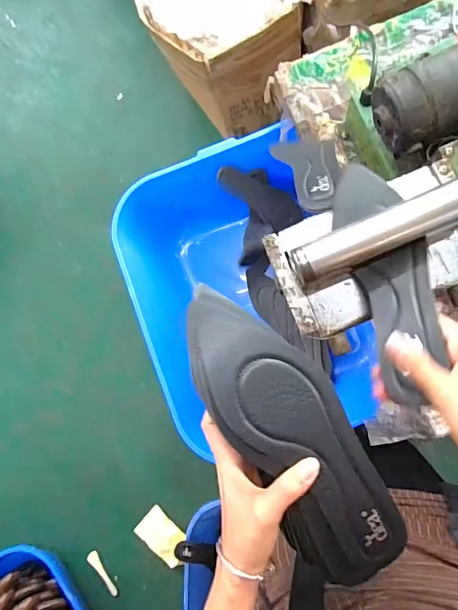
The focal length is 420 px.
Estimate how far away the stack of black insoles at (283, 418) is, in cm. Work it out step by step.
Opposite edges: (198, 285), (375, 573)
Real size ≈ 26.2 cm
Apparent size = √((375 - 198)² + (573 - 285)²) = 338 px
Depth = focal length × real size / apparent size = 420 × 26.2 / 338 = 32.6 cm
